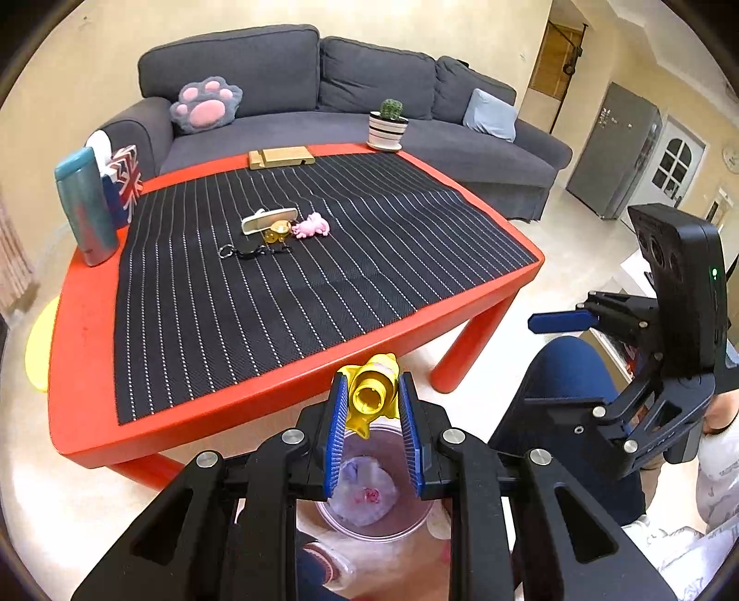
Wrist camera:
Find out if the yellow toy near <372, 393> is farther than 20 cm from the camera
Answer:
no
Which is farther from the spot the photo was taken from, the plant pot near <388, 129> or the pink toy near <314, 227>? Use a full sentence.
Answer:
When the plant pot near <388, 129> and the pink toy near <314, 227> are compared by camera distance, the farther is the plant pot.
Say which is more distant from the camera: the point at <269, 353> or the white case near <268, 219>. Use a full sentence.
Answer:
Out of the point at <269, 353> and the white case near <268, 219>, the one further from the camera is the white case near <268, 219>.
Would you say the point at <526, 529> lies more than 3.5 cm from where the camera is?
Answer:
yes
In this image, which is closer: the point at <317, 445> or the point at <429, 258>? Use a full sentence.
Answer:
Between the point at <429, 258> and the point at <317, 445>, the nearer to the camera turns out to be the point at <317, 445>.
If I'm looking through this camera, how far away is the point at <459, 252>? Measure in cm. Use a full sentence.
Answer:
The depth of the point at <459, 252> is 37 cm.
